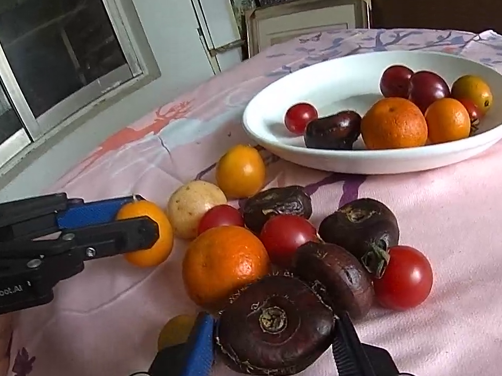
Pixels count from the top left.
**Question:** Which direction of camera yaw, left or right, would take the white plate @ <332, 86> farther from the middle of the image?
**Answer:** Left

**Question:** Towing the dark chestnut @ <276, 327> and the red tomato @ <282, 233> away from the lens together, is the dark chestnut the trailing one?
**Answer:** Yes

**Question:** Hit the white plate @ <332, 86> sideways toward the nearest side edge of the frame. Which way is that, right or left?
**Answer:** Right

